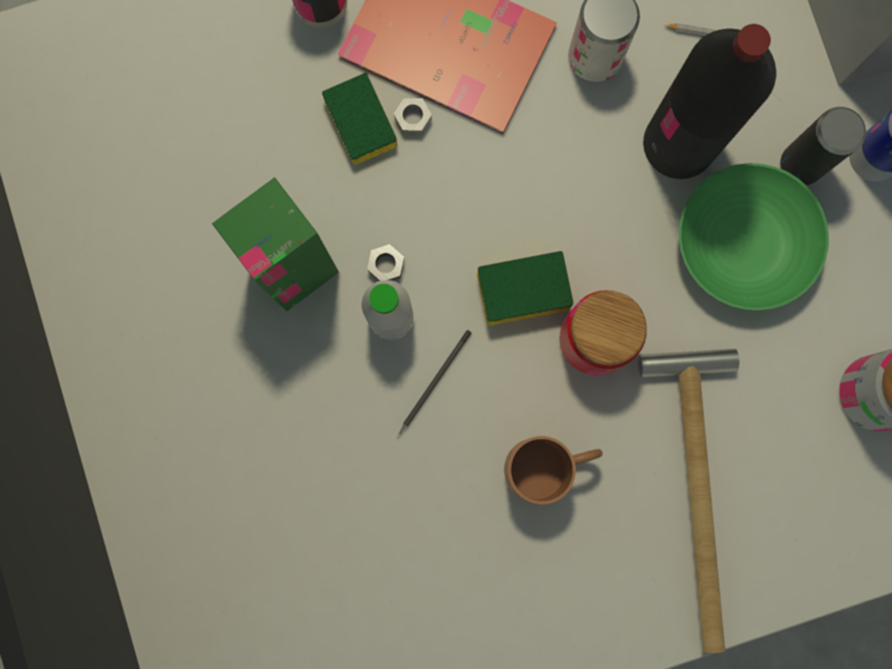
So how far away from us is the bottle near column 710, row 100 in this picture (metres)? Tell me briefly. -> Its depth is about 1.0 m.
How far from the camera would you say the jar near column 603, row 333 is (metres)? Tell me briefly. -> Roughly 1.1 m from the viewpoint.
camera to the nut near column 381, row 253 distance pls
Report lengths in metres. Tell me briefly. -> Roughly 1.2 m from the viewpoint.
